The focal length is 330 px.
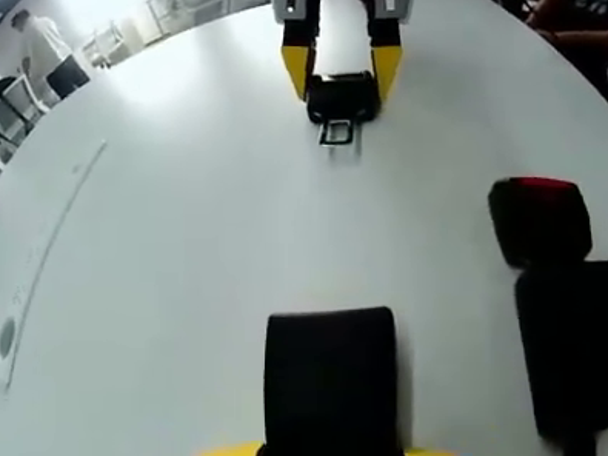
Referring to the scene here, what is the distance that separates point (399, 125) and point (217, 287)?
0.159 meters

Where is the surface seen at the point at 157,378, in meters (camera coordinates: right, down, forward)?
(-0.078, 0.074, 0.143)

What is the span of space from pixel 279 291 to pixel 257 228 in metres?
0.043

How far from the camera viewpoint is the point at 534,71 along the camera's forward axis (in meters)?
0.244

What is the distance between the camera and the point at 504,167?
17.5 centimetres

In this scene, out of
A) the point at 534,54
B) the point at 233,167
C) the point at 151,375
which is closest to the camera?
the point at 151,375

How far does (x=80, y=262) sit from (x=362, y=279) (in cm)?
21.2

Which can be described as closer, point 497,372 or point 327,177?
point 497,372

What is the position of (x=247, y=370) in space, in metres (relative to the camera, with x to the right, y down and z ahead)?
(-0.027, 0.064, 0.137)

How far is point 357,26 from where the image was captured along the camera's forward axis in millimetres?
354

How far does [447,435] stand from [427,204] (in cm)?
11.8

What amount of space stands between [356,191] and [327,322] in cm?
9.5

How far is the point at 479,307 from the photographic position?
130 millimetres

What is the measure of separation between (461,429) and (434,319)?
5.0 cm

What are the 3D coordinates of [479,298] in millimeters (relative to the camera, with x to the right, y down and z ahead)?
(81, 30, 132)

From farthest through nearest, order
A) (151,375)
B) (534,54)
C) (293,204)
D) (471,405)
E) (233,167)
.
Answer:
(534,54)
(233,167)
(293,204)
(151,375)
(471,405)

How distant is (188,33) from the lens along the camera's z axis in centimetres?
55.0

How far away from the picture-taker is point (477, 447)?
0.310 ft

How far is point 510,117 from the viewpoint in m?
0.203

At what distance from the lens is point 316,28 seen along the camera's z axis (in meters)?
0.217

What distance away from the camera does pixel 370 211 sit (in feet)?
0.571

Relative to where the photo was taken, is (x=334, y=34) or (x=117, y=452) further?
(x=334, y=34)

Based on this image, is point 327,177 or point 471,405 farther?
point 327,177
